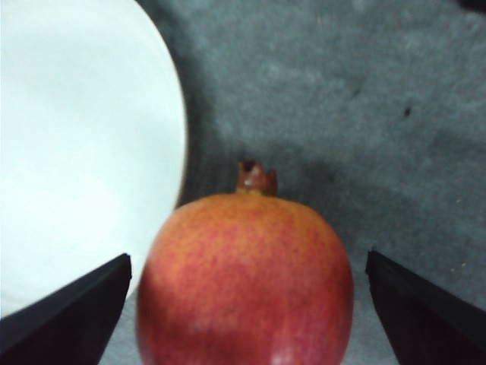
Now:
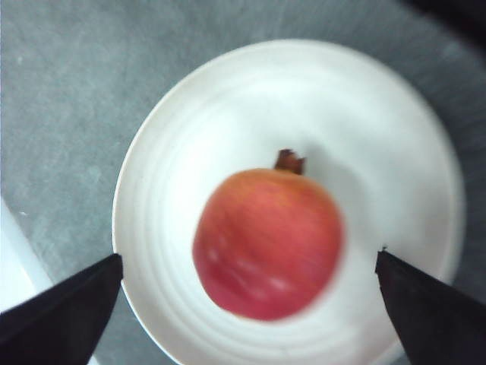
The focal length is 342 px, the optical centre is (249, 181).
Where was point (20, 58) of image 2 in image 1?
out of view
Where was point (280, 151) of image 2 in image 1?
moved
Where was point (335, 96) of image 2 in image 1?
[54, 13]
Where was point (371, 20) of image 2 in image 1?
out of view
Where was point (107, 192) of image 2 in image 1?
out of view
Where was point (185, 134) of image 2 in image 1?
out of view
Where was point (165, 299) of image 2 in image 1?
out of view
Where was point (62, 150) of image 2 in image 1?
out of view
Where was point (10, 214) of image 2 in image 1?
out of view
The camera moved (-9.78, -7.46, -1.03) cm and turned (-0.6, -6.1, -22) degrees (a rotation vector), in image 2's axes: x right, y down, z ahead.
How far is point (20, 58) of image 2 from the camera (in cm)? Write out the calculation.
In image 1: out of view, so can't triangulate
Depth by eye ~ 30.8 cm
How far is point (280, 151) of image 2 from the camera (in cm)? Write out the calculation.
In image 1: it moved, so can't triangulate
Depth by eye ~ 21.3 cm
